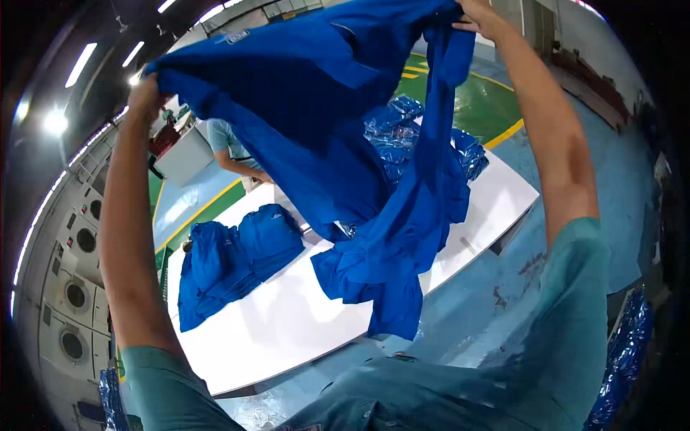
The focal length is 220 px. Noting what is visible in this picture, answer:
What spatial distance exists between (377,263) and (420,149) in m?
0.438

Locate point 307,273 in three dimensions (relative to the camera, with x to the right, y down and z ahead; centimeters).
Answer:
(-16.0, 18.8, 101.6)

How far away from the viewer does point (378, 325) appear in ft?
2.819

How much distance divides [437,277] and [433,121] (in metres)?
0.628

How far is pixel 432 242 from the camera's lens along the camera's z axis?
680 mm

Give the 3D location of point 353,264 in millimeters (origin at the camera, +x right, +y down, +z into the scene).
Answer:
(45, 117, 840)

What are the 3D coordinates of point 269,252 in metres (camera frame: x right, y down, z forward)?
(-0.335, 0.086, 0.982)

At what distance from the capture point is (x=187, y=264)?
1.046 metres

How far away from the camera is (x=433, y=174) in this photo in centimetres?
54.4

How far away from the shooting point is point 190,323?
1.088 metres

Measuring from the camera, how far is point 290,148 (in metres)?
0.523

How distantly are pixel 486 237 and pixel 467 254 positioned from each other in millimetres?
140

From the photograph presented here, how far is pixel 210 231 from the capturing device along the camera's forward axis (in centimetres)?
96.7

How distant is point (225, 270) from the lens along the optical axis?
0.911m

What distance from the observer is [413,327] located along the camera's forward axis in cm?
82.3

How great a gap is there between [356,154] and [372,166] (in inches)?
2.71
